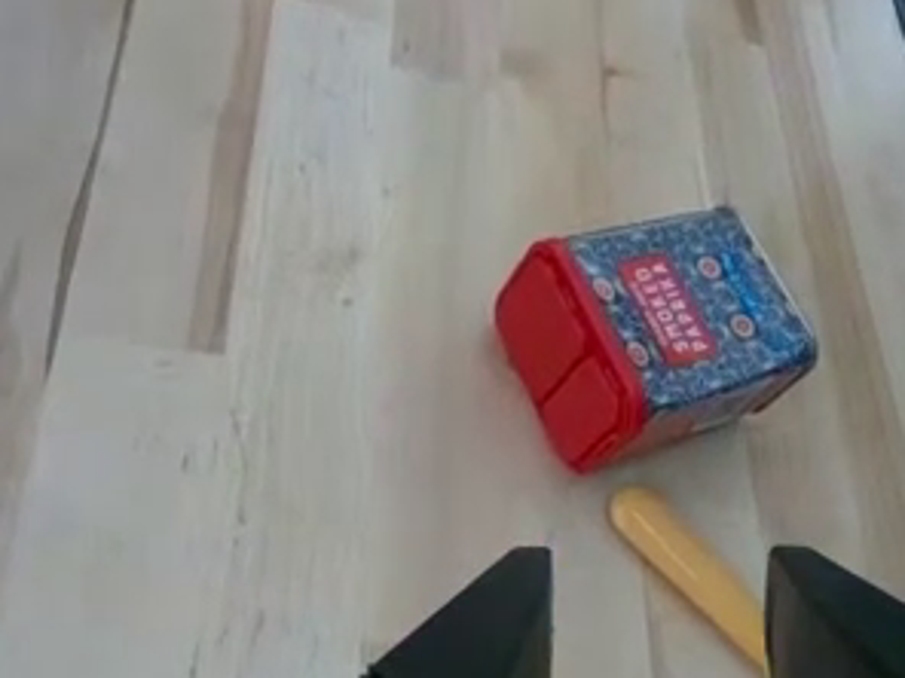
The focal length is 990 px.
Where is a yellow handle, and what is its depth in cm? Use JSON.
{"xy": [646, 523], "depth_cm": 31.1}
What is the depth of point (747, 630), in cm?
30.8
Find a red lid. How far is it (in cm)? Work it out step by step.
Location: (564, 352)
Opposite edges: (519, 262), (615, 454)
Span in pixels = √((615 - 519)² + (454 - 262)²) = 215 px
Real span ≈ 6.5 cm
Distance = focal length · real span / span in pixels = 990 · 6.5 / 215 = 29.9 cm
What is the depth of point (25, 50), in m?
0.303
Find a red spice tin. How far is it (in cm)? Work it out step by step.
Location: (646, 316)
Opposite edges: (517, 375), (775, 278)
Span in pixels = √((775 - 517)² + (375 - 278)²) = 276 px
Real span ≈ 9.0 cm
Distance = focal length · real span / span in pixels = 990 · 9.0 / 276 = 32.3 cm
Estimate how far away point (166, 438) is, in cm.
26.7
